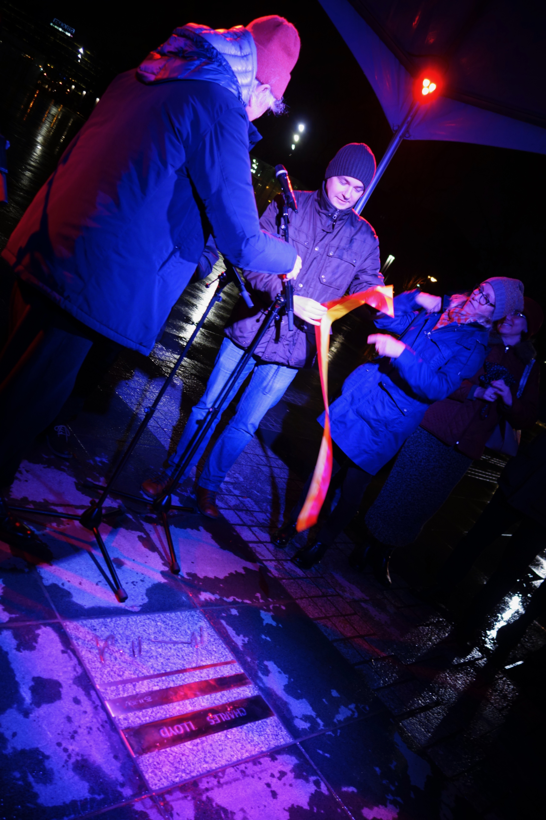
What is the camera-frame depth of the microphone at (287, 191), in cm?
214.6
